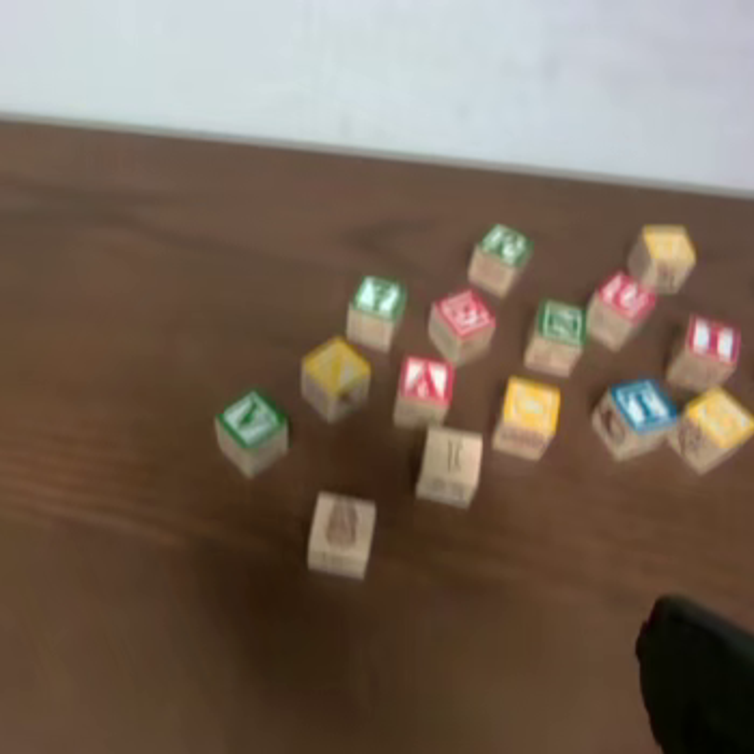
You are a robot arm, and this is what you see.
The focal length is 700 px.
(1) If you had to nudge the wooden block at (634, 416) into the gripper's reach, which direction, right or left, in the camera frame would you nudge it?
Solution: left
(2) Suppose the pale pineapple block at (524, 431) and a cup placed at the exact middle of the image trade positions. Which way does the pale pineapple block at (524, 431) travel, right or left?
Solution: left
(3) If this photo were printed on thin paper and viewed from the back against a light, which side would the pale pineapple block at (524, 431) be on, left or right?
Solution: left
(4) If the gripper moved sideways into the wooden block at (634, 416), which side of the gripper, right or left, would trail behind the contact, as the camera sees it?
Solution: left
